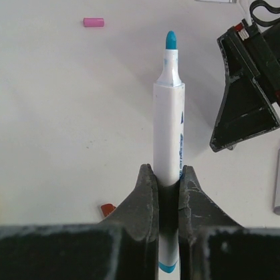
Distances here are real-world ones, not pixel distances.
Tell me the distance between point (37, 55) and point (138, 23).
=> 17.2 cm
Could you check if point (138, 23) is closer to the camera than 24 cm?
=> Nope
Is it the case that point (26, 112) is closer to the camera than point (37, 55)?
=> Yep
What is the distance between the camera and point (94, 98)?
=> 37.1 cm
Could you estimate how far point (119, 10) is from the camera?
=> 49.1 cm
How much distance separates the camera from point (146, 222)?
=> 7.8 cm
